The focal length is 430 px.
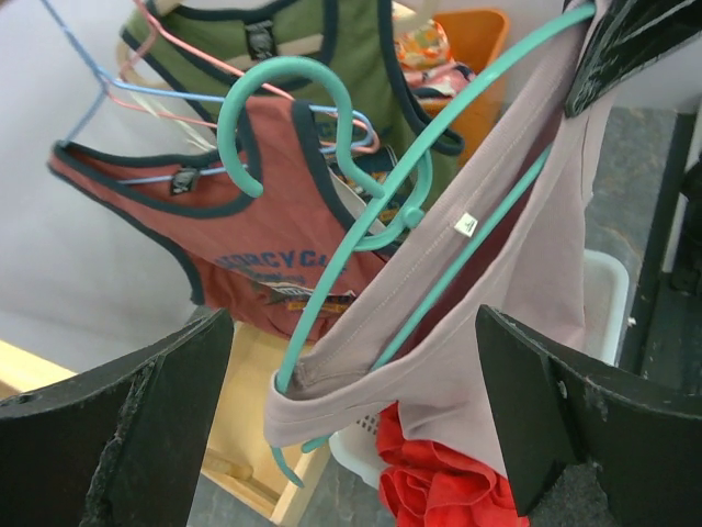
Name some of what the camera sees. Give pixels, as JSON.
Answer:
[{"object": "hanger", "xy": [329, 110]}]

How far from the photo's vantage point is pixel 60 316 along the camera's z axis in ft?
2.14

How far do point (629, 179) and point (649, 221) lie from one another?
0.288 feet

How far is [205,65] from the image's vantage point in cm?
53.4

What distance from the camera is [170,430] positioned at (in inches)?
4.04

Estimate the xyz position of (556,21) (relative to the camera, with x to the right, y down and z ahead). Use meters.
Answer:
(0.100, -0.123, 0.214)

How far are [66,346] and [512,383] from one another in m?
0.75

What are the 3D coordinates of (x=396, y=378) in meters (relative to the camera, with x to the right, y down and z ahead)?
(0.027, 0.077, 0.293)

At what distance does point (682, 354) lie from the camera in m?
0.52

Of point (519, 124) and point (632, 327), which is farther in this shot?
point (632, 327)

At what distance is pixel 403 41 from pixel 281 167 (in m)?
0.63

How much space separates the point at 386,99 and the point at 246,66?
18.0cm

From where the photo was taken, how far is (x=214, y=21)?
1.647 feet

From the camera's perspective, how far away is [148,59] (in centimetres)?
53.7

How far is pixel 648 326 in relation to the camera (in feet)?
1.82

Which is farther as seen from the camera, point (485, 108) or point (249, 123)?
point (485, 108)

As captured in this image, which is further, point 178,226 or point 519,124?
point 178,226

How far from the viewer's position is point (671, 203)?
25.13 inches
